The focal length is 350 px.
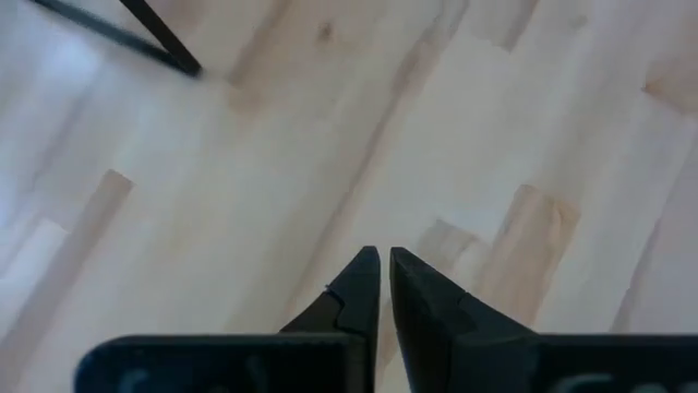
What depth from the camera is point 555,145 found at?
0.838 feet

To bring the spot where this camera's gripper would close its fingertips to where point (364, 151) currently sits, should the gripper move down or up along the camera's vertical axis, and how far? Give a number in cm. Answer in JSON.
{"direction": "up", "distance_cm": 5.5}

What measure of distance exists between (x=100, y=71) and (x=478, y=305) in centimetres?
31.3

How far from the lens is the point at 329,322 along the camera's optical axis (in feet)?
0.200

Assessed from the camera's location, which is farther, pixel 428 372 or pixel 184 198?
pixel 184 198

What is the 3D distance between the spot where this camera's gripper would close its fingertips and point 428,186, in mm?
150

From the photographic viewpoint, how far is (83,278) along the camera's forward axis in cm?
23.9

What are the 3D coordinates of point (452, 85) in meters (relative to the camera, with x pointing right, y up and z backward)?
(0.075, 0.086, -0.263)

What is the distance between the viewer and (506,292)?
0.778 ft

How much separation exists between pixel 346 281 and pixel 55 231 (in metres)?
0.264

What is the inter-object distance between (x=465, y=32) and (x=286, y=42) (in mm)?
138

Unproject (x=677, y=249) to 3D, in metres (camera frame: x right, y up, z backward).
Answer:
(0.226, -0.034, -0.243)

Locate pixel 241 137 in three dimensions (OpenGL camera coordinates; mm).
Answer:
(-80, 46, -256)

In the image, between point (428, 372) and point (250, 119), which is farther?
point (250, 119)

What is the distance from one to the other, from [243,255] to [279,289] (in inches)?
1.33

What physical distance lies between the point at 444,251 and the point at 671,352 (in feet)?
0.691

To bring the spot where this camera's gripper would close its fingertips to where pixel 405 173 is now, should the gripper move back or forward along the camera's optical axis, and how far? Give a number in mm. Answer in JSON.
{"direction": "forward", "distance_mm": 142}

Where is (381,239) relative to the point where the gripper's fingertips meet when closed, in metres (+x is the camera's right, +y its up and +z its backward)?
(0.010, -0.008, -0.133)

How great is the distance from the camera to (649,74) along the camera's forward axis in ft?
0.873

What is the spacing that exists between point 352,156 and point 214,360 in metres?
0.224

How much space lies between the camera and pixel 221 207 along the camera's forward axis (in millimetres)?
247

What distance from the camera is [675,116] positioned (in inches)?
10.24

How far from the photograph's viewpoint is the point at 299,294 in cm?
23.7

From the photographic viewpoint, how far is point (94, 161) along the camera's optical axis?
0.253 m
